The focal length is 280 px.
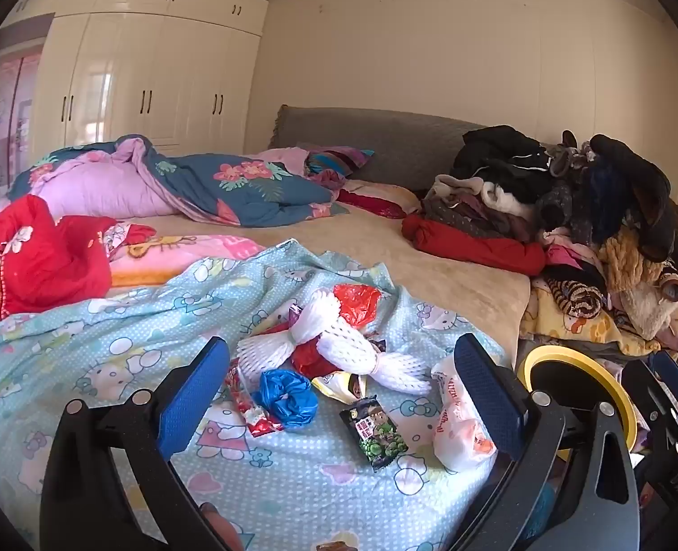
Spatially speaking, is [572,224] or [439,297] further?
[572,224]

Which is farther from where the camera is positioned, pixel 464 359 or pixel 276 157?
pixel 276 157

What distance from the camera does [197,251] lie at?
0.51 m

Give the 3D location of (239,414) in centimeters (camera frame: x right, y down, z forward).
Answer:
(-10.3, 14.5, 24.8)

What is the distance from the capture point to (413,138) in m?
1.49

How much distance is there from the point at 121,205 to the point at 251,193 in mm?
524

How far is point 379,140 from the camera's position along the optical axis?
63.39 inches

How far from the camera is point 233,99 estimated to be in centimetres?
237.7

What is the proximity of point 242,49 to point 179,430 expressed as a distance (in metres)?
3.38

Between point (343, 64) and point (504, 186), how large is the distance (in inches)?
69.63

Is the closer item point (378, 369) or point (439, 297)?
point (378, 369)

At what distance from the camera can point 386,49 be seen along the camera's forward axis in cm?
153.8

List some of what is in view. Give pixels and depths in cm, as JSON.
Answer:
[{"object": "sheet", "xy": [114, 339], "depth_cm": 27.7}]

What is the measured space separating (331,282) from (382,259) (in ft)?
0.90

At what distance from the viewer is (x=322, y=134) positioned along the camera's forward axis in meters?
1.84

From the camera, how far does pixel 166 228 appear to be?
75.5 centimetres

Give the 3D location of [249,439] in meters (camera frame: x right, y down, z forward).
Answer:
(-0.087, 0.161, 0.226)

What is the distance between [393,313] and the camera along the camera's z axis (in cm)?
45.5
